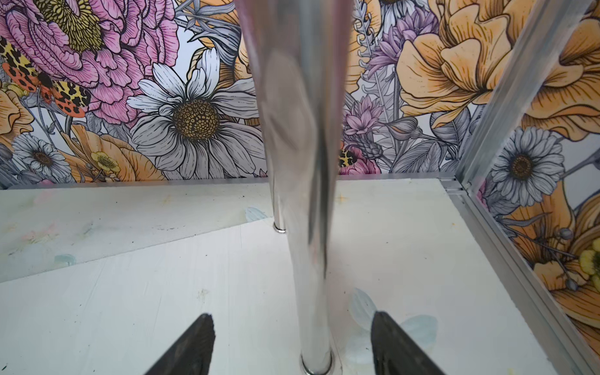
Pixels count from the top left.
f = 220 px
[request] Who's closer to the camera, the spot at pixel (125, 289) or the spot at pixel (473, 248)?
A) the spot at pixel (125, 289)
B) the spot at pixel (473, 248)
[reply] A
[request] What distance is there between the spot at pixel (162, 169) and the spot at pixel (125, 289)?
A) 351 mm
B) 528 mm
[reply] A
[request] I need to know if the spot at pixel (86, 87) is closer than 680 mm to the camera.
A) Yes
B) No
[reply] A
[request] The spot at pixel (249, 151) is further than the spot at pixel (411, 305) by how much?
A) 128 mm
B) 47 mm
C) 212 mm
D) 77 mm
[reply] C
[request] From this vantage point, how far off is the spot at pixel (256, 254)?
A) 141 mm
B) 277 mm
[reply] B
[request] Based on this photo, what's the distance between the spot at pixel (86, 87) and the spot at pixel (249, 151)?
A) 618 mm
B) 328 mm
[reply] B
